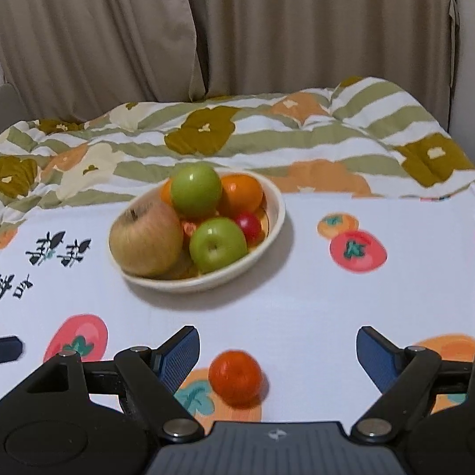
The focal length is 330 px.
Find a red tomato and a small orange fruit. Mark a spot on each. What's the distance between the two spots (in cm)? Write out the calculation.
Red tomato: pixel (83, 333), depth ≈ 28.1 cm
Small orange fruit: pixel (243, 194), depth ≈ 35.0 cm
Difference across the image ≈ 21.2 cm
Depth difference = 35.0 - 28.1 = 6.9 cm
Distance = √(difference across the image² + depth difference²) = √(21.2² + 6.9²) = 22.3 cm
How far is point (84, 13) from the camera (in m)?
0.961
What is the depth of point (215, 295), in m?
0.305
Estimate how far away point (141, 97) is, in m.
1.272
